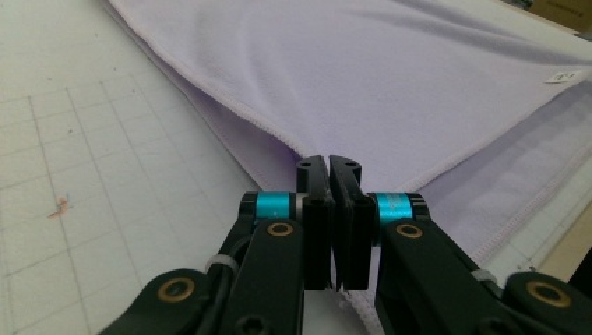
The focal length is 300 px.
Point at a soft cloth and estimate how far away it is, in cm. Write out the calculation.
Pixel: (386, 83)
Endpoints: (123, 20), (571, 170)
Size in the image = sqrt((571 - 123)^2 + (170 - 20)^2) = 472 px
Physical size: about 35.6 cm
Distance = focal length * physical size / size in the image = 300 * 35.6 / 472 = 22.6 cm
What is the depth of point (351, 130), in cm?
19.9
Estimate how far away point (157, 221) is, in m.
0.139
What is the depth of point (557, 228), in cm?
16.7
